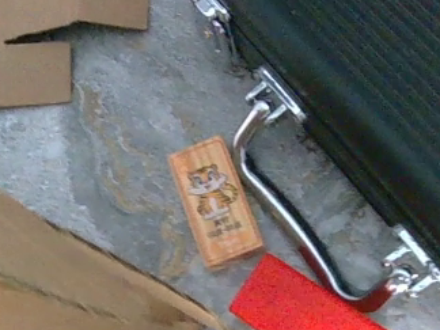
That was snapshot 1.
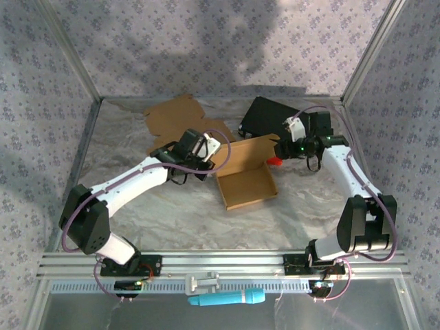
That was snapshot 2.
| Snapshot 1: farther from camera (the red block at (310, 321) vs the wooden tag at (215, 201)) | wooden tag |
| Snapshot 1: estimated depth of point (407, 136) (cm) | 19.4 |
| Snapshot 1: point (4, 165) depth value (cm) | 29.4 |
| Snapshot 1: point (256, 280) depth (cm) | 21.8 |
